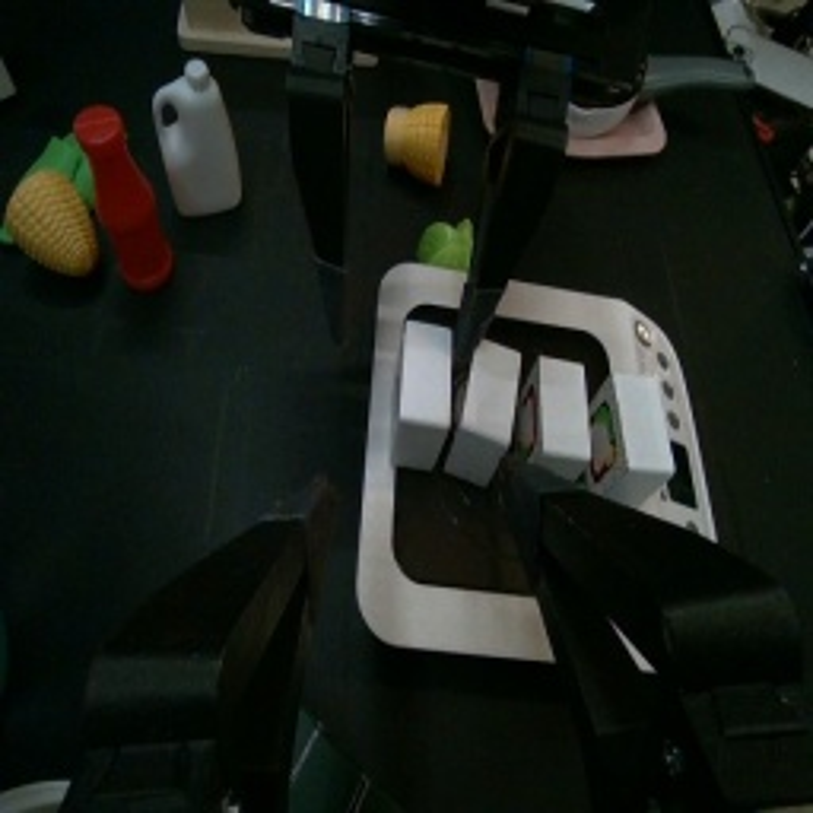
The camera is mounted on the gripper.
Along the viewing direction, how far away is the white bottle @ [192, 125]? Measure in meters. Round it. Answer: Close to 0.26 m.
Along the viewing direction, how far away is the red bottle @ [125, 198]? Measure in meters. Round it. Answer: Close to 0.24 m.
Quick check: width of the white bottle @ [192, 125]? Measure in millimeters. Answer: Probably around 37 mm.
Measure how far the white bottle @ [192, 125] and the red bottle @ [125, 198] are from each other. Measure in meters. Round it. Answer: My estimate is 0.05 m.
